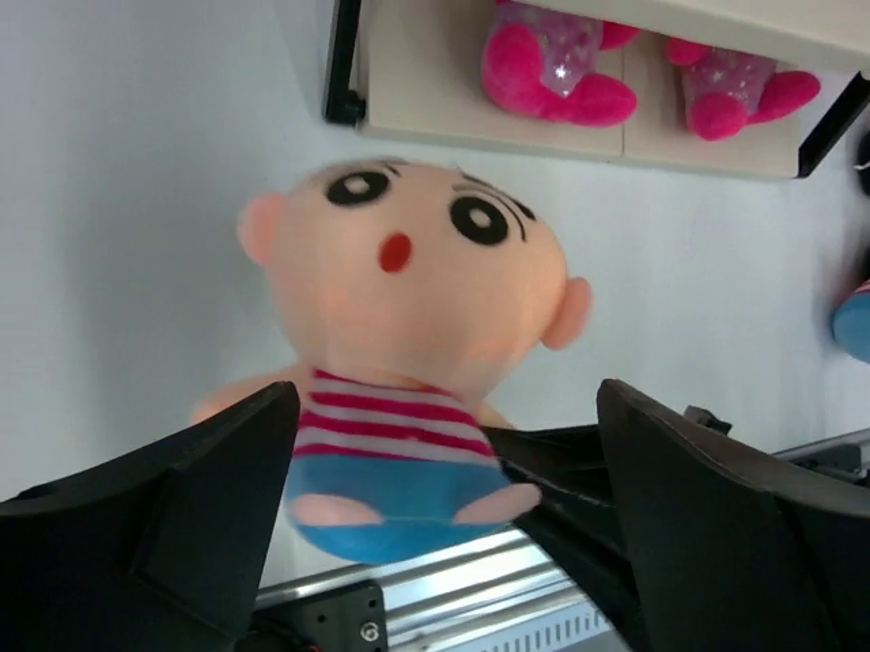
In the approach direction, what's the distance between the fingertips and the pink toy at column 541, row 50? Estimated 293 millimetres.
Must the end effector translate rightward to align with the pink toy at column 541, row 50? Return a boolean. true
